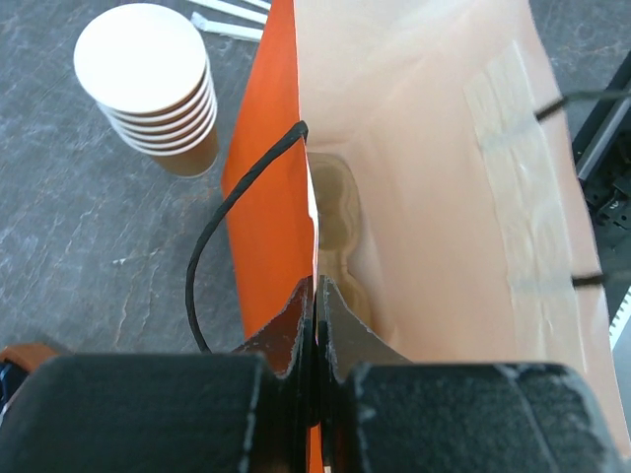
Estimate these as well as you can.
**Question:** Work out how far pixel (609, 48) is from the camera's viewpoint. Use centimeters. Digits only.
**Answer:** 51.5

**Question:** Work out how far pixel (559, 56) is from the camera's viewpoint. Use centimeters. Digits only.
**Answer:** 50.4

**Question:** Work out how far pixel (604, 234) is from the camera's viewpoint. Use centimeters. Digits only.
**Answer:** 44.7

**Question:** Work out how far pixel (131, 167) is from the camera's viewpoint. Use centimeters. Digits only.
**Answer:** 41.2

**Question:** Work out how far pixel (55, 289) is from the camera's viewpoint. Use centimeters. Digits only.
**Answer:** 37.7

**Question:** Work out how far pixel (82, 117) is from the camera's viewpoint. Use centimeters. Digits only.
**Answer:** 41.9

